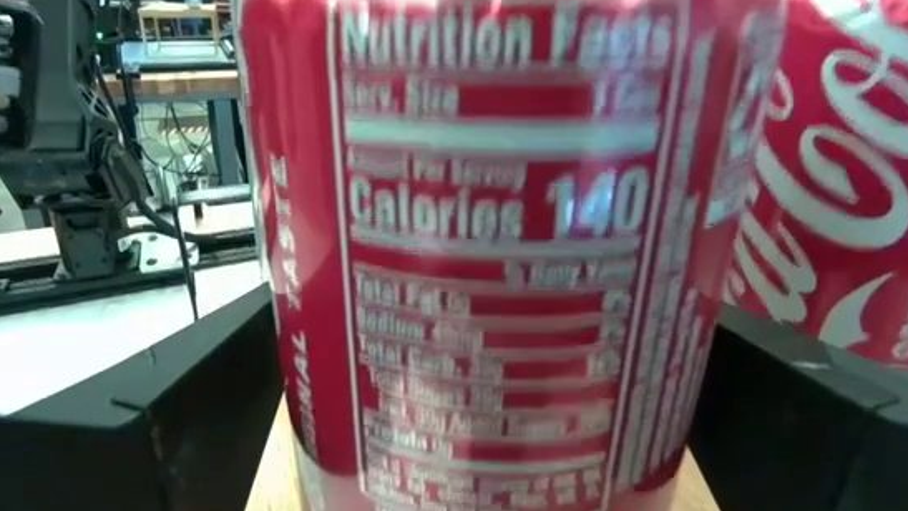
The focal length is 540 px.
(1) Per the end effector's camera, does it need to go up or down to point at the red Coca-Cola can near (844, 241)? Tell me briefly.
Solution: Needs to go up.
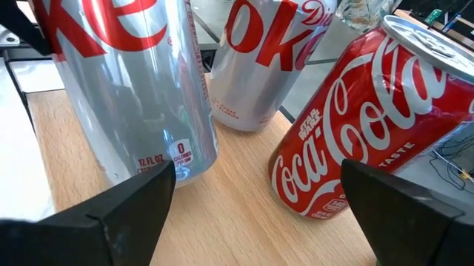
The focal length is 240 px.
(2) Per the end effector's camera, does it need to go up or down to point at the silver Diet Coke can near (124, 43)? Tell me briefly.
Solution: Needs to go up.
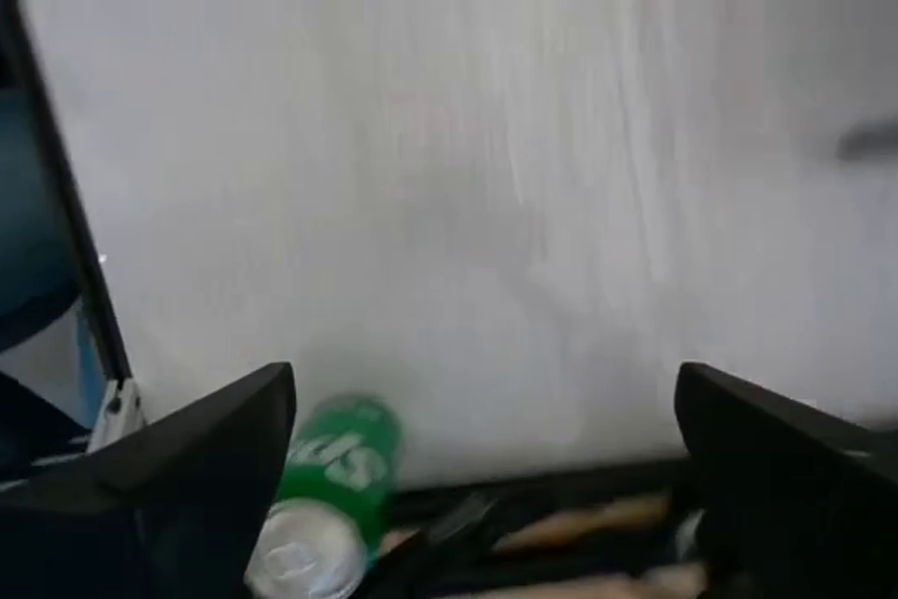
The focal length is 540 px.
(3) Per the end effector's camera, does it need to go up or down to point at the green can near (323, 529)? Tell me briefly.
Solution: Needs to go down.
